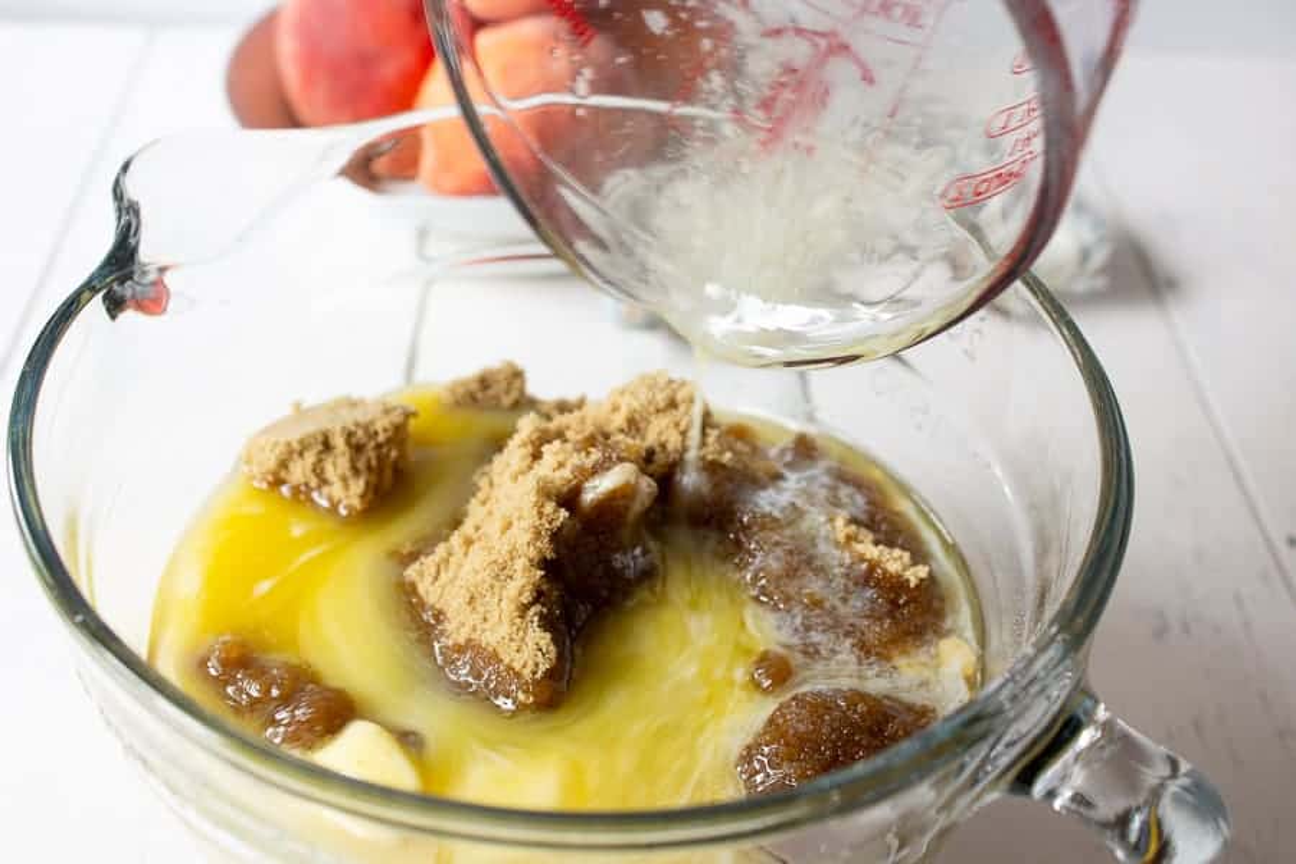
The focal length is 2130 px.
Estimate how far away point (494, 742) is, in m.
0.54
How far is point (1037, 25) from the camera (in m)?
0.42
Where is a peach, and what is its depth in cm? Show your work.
Pixel: (513, 79)
Edge pixels: (425, 183), (605, 36)
Apparent size = sqrt((605 - 425)^2 + (183 - 36)^2) = 232 px
True size ≈ 6.0 cm
Distance from the camera = focal length * true size / apparent size = 2130 * 6.0 / 232 = 55.1 cm
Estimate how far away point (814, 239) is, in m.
0.52
